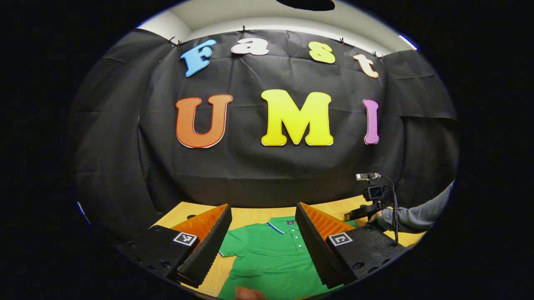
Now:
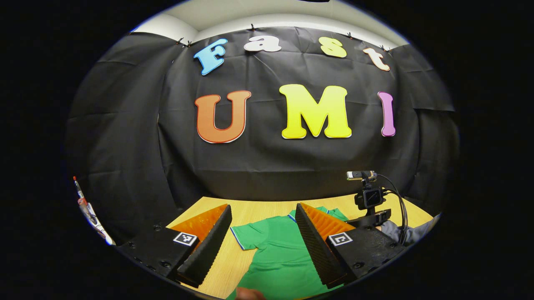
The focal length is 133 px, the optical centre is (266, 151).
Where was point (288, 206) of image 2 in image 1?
[268, 214]
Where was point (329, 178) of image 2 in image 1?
[309, 185]
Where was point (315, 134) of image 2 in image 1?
[296, 141]
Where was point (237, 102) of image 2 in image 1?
[217, 106]
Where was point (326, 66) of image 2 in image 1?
[312, 71]
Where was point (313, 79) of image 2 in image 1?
[297, 85]
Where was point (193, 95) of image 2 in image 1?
[175, 96]
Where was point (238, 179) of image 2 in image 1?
[216, 185]
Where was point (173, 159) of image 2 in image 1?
[152, 162]
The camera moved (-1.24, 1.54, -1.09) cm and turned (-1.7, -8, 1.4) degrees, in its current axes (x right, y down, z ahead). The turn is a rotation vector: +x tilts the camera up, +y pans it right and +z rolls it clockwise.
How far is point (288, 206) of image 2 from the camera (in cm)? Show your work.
In image 1: (268, 214)
Lens distortion: too large to triangulate
Depth by eye ≈ 51.1 cm
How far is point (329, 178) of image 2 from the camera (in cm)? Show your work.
In image 1: (309, 185)
Lens distortion: too large to triangulate
Depth by eye ≈ 55.6 cm
